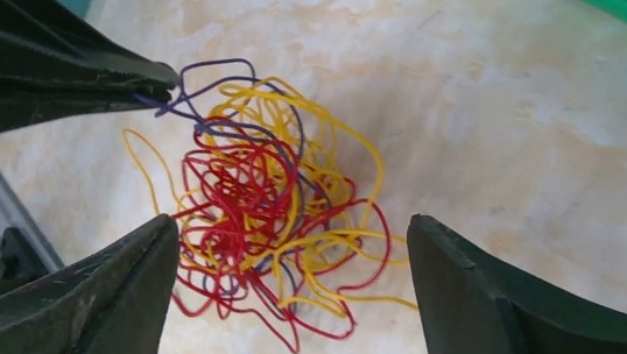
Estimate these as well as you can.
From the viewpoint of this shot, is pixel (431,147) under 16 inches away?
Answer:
yes
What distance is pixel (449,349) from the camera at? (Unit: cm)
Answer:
approximately 11.3 centimeters
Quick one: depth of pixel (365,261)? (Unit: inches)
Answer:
approximately 9.9 inches
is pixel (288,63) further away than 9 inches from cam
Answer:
yes
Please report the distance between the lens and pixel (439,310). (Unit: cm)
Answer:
approximately 12.0 centimeters
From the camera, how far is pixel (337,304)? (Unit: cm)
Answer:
approximately 26.0 centimeters
